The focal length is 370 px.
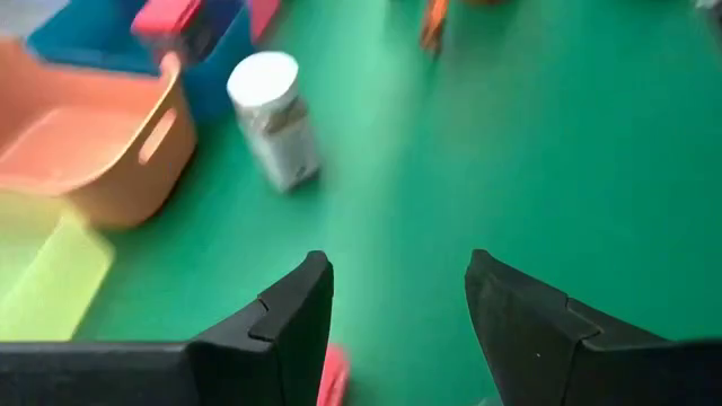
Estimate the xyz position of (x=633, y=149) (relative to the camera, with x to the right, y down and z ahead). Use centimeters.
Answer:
(26.1, -5.5, 35.1)

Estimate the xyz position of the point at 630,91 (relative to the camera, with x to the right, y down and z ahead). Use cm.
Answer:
(28.8, -12.4, 39.3)

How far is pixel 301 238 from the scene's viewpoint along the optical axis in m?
0.305

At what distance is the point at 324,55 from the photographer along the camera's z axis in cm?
42.9

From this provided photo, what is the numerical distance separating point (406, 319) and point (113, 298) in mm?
226

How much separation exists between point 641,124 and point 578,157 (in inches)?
3.48

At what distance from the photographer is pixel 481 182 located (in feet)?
1.093

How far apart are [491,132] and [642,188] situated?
14.3 centimetres

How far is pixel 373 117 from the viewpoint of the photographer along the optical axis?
37.6 centimetres

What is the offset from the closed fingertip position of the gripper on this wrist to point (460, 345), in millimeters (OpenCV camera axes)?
(59, 80, 150)

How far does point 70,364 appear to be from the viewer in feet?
0.116

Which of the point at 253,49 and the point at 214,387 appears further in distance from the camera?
the point at 253,49

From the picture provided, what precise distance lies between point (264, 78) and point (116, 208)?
0.495ft

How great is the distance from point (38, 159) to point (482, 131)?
1.409ft

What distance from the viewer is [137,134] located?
26.3cm

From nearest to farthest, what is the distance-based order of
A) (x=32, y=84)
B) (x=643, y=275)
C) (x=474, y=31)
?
(x=643, y=275)
(x=32, y=84)
(x=474, y=31)

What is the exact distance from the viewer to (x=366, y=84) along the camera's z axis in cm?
40.3

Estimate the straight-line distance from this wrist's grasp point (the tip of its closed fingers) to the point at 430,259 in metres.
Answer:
0.192

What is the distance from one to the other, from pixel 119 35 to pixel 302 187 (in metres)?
0.307

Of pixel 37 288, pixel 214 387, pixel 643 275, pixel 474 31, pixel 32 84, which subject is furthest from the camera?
pixel 474 31

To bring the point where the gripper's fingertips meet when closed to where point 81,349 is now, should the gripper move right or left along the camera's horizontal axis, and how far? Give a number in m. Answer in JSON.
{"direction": "left", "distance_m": 0.038}

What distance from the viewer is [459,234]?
0.306m

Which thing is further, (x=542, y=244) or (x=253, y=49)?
(x=253, y=49)

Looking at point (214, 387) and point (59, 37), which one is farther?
point (59, 37)

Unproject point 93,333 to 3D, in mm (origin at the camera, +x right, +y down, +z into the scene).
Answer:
(-200, 94, 267)

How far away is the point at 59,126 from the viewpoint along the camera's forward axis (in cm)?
36.5

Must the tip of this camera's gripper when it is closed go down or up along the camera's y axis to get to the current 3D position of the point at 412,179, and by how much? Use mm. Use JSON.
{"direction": "up", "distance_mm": 43}
